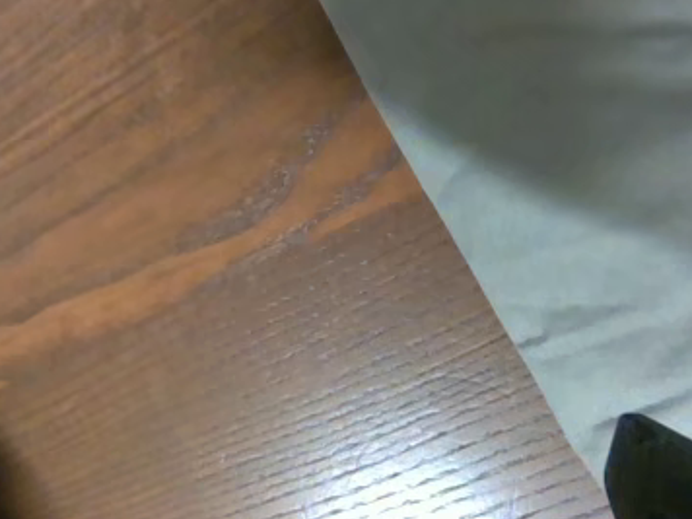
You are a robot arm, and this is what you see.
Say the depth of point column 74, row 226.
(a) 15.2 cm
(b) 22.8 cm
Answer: (b)
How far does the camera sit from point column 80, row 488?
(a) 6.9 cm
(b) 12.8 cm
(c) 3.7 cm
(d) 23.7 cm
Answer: (d)
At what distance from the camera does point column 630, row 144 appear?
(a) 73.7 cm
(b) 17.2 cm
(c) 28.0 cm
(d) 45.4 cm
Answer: (b)
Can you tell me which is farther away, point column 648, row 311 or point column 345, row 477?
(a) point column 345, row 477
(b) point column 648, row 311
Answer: (a)
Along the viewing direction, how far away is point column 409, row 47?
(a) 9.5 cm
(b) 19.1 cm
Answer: (b)
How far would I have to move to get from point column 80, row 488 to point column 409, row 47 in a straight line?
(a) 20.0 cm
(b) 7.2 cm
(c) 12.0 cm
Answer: (a)
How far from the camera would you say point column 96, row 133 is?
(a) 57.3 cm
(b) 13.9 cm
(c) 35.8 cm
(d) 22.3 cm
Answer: (d)
